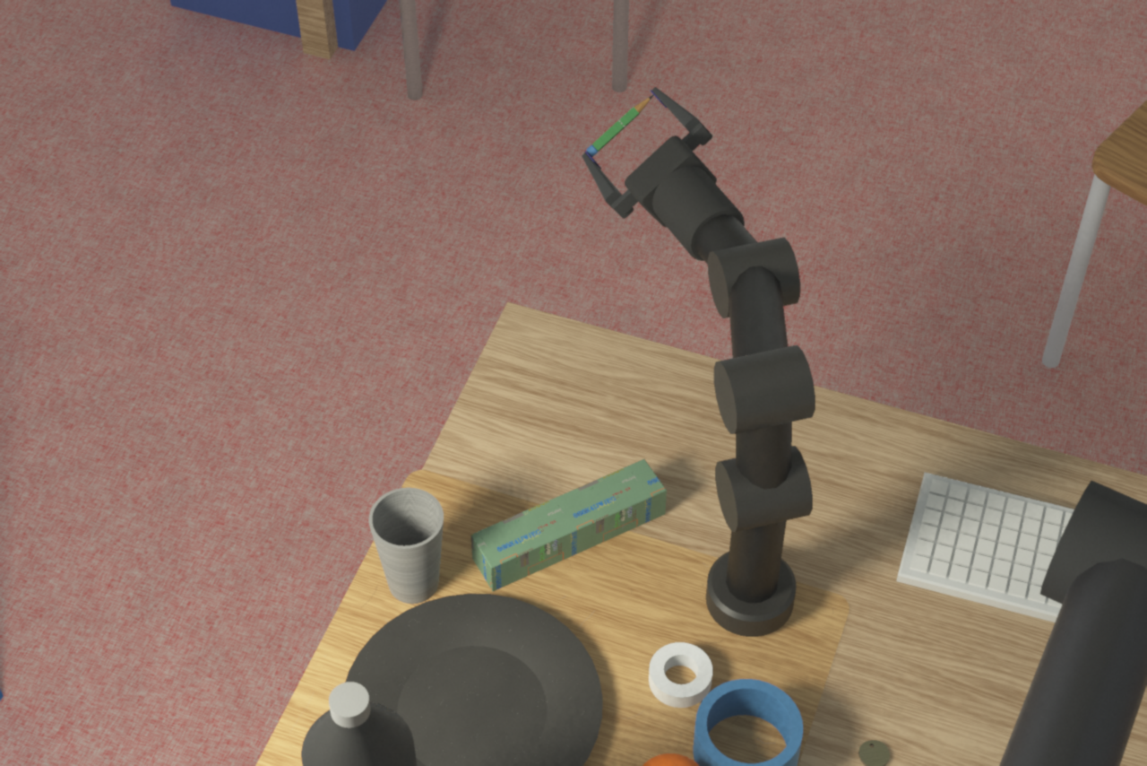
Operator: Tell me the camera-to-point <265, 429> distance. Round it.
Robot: 3.2m
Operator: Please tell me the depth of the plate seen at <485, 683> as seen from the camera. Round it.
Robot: 1.8m
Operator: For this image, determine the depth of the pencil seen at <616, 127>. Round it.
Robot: 2.0m
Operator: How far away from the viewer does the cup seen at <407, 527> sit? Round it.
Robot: 1.9m
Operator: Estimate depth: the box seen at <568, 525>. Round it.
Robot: 1.9m
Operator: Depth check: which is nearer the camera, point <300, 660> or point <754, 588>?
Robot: Point <754, 588>
